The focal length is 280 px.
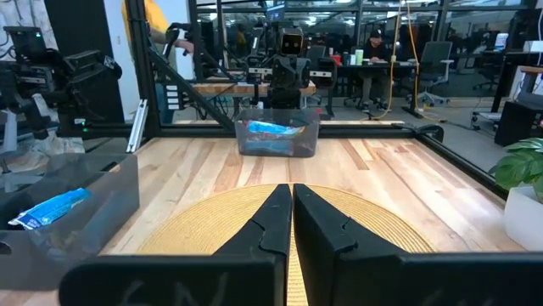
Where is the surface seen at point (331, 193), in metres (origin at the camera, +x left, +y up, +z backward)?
(-0.105, -0.073, -0.473)

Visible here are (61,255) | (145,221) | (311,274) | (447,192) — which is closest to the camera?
(311,274)

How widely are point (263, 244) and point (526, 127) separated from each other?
3746 mm

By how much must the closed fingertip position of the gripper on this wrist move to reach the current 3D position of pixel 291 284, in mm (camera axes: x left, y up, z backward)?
(-13, -123, -183)

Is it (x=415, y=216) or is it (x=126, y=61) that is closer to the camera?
(x=415, y=216)

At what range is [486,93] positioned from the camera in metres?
4.722

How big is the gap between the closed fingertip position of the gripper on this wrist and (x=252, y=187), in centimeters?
38.8

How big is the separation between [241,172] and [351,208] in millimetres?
226

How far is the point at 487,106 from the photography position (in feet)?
14.715

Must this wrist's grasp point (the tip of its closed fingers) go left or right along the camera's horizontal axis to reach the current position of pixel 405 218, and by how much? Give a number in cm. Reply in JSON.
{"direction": "right", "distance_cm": 19.1}

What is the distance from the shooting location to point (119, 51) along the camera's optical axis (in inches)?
119.63

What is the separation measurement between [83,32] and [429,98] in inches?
205.68

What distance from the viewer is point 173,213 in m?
0.418

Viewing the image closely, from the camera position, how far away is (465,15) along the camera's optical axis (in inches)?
173.05

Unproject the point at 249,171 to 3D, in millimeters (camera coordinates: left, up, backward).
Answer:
(42, -42, -562)

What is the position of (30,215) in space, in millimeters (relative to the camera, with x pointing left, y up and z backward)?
(287, -78, -327)

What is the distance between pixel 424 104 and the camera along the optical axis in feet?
16.290

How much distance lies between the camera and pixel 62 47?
271.4 centimetres

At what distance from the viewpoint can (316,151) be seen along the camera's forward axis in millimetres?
658

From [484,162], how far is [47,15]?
14.470 feet

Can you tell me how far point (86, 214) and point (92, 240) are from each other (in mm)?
35

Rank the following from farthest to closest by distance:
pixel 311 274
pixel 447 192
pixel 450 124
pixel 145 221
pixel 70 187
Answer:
1. pixel 450 124
2. pixel 447 192
3. pixel 70 187
4. pixel 145 221
5. pixel 311 274

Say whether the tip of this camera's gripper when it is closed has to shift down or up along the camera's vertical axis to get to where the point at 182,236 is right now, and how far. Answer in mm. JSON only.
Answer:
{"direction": "down", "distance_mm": 96}

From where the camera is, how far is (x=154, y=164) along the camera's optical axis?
59.2 cm

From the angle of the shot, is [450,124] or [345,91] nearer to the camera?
[450,124]

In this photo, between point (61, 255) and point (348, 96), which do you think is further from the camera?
point (348, 96)

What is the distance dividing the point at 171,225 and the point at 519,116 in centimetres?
370.3
